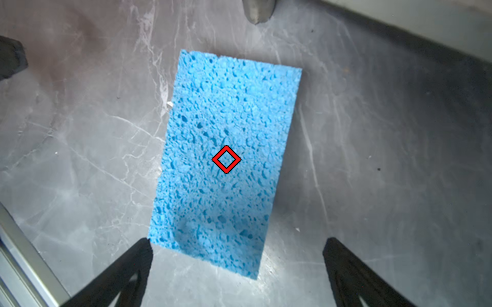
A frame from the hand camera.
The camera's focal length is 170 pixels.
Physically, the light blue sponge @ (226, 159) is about 12.0 cm in length.
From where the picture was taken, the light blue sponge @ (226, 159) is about 10.7 cm away.
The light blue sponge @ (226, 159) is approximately 7.5 cm in width.
